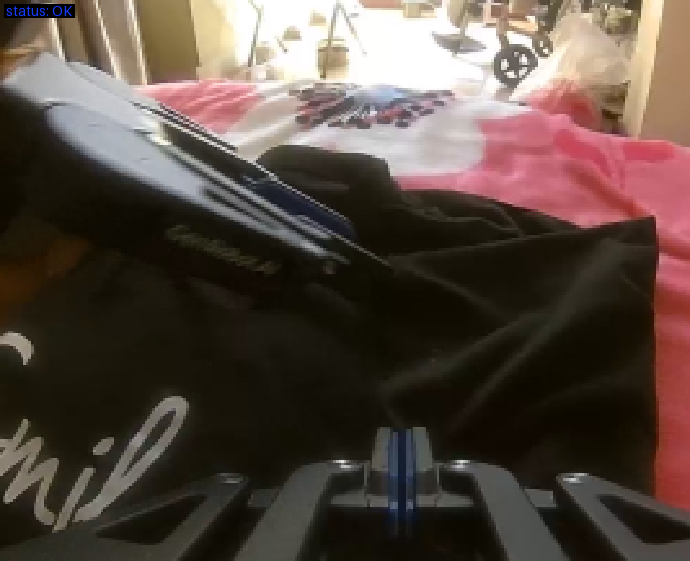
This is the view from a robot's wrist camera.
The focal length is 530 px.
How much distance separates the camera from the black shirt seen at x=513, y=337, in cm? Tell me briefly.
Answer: The depth is 19.1 centimeters.
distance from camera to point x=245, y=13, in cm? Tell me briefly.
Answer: 183.8 centimeters.
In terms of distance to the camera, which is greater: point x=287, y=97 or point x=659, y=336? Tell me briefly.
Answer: Point x=287, y=97 is further.
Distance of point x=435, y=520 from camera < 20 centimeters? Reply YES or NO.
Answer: YES
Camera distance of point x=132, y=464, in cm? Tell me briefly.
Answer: 17.7 centimeters from the camera.
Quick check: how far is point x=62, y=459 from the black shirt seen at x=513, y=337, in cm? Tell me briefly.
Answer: Somewhere around 18.5 centimeters.
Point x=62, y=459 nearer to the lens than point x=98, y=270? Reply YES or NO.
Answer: YES
